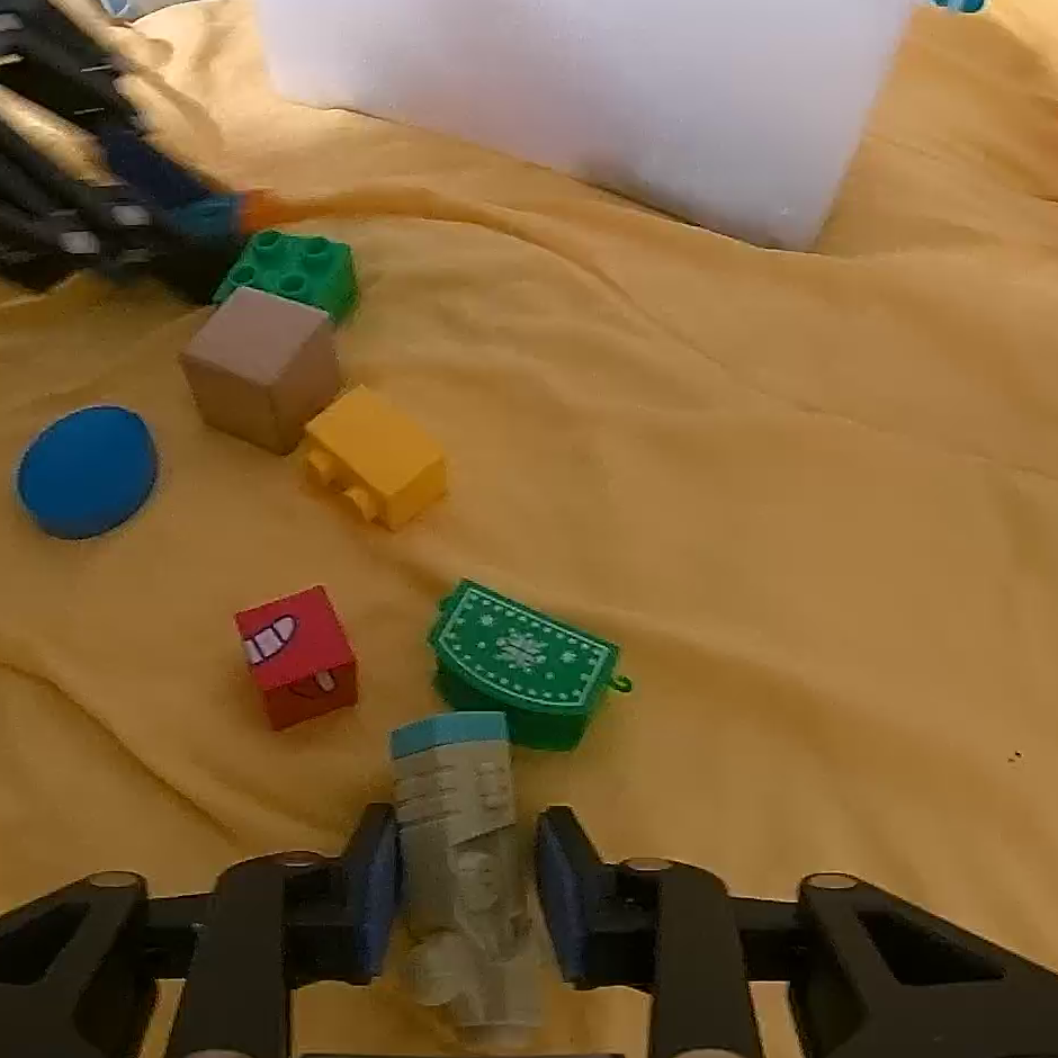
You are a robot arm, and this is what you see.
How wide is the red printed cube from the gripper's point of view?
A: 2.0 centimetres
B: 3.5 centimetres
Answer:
A
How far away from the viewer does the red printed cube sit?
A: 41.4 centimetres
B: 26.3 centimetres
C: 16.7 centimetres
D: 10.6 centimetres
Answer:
C
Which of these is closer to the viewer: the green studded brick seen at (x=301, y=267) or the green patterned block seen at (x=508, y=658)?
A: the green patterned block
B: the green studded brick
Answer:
A
